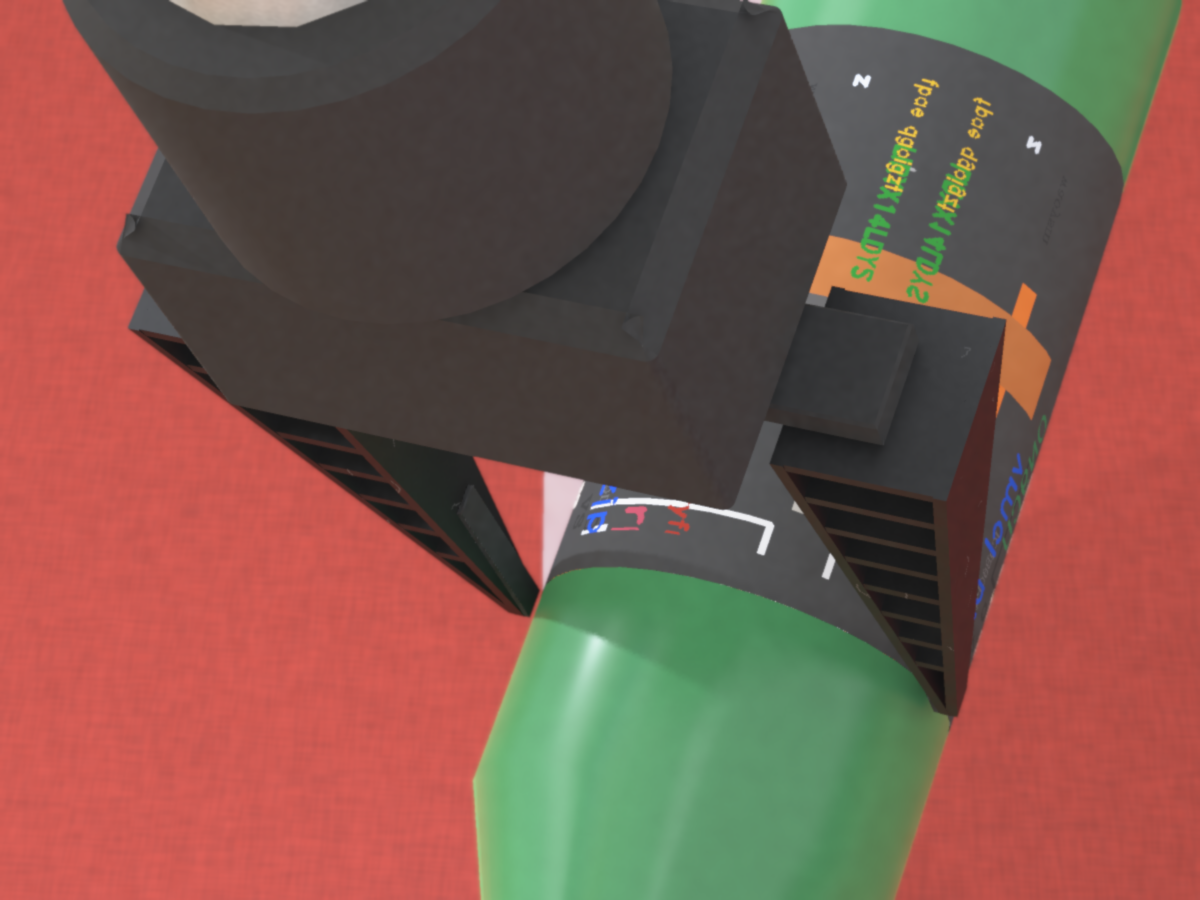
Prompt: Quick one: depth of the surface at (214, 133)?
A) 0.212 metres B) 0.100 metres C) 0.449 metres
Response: C) 0.449 metres

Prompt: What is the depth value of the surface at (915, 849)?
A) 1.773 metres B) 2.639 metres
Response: A) 1.773 metres

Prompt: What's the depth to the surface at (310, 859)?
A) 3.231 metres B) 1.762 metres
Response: B) 1.762 metres

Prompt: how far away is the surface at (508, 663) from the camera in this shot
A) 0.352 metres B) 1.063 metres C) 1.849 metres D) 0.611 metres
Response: C) 1.849 metres

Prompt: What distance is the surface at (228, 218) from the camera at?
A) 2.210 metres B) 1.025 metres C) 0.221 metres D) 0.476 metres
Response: D) 0.476 metres

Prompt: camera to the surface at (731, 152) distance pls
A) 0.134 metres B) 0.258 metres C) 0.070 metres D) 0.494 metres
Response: D) 0.494 metres

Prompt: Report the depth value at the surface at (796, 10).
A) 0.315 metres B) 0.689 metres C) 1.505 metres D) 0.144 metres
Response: B) 0.689 metres

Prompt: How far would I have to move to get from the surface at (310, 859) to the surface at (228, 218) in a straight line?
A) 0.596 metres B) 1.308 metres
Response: B) 1.308 metres

